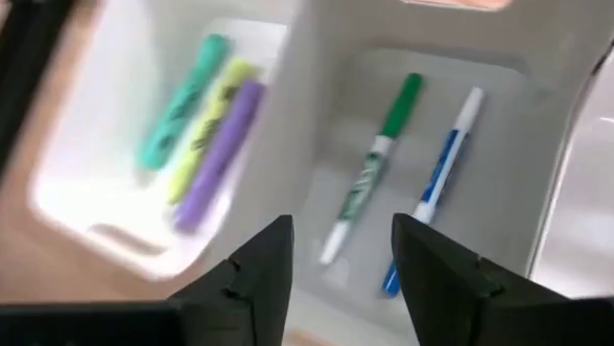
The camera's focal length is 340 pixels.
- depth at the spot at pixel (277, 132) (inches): 7.5
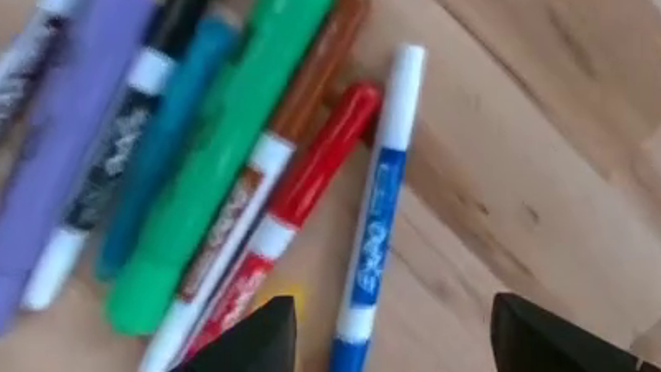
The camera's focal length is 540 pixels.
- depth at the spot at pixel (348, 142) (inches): 6.2
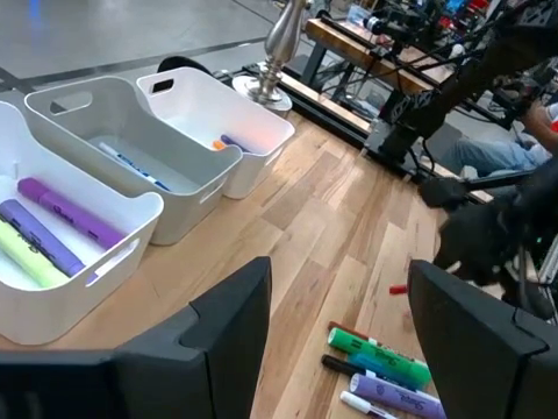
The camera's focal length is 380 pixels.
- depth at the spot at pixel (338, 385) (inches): 14.2
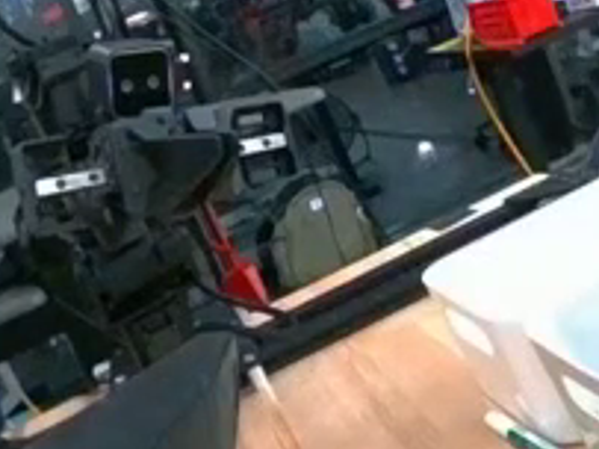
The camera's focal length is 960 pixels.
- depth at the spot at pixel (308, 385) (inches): 28.1
